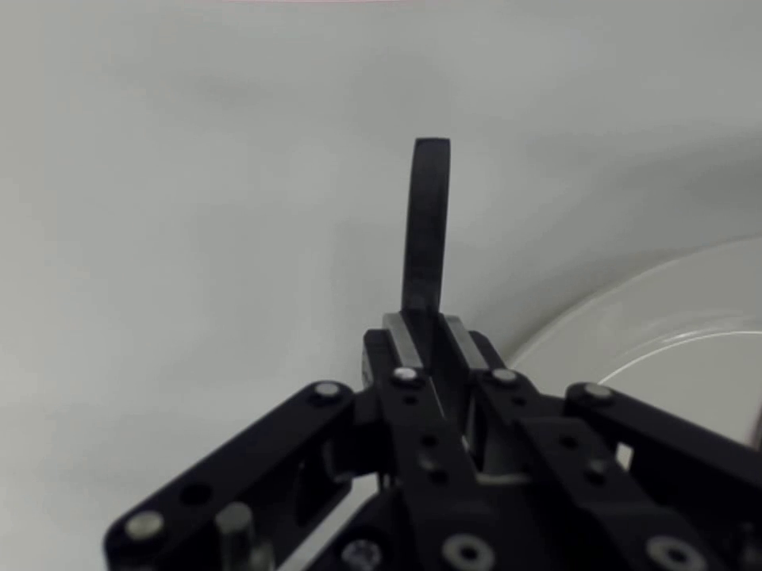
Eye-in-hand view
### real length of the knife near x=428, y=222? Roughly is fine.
2 inches.

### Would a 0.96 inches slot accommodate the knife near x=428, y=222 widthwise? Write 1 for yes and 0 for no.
1

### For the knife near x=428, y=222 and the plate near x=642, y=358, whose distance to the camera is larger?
The plate.

